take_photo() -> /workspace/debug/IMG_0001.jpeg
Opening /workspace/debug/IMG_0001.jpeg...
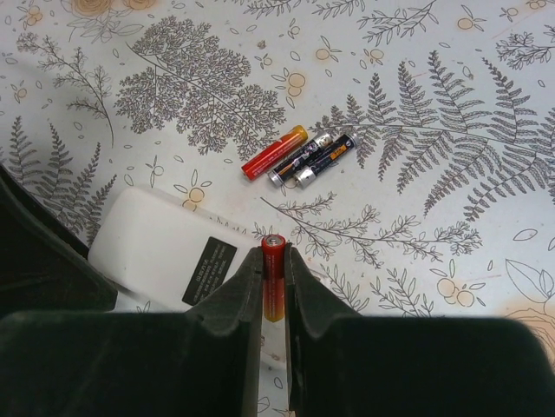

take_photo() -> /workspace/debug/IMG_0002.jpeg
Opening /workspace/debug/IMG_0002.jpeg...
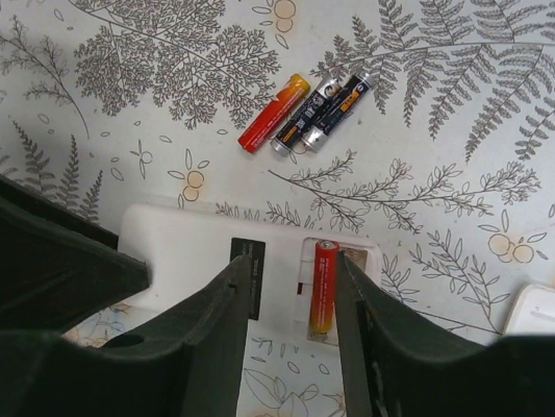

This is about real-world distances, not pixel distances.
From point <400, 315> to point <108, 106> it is 20.2 cm.
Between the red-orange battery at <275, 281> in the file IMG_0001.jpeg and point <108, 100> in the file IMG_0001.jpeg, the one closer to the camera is the red-orange battery at <275, 281> in the file IMG_0001.jpeg.
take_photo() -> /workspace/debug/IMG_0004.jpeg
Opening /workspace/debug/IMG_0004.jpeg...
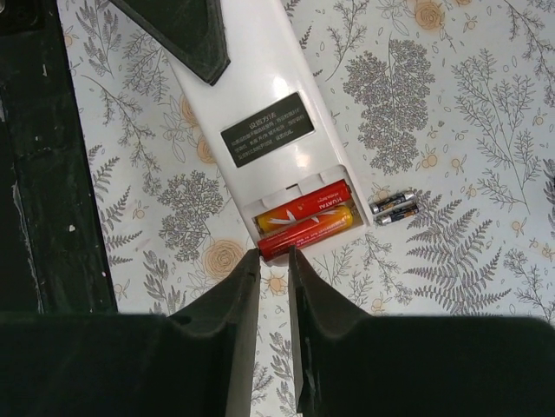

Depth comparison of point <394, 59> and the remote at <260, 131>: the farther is point <394, 59>.
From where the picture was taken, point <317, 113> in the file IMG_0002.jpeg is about 18.9 cm away.
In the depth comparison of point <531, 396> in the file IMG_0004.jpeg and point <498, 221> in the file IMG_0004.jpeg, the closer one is point <531, 396> in the file IMG_0004.jpeg.
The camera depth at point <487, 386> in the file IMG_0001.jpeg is 3.0 cm.
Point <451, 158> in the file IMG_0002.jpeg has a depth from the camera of 18.0 cm.
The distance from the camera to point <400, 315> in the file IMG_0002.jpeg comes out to 9.1 cm.
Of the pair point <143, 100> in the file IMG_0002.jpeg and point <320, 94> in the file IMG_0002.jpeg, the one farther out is point <143, 100> in the file IMG_0002.jpeg.
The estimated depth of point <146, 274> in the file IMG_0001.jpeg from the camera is 18.4 cm.
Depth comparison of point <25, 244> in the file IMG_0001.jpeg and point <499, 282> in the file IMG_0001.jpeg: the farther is point <499, 282> in the file IMG_0001.jpeg.
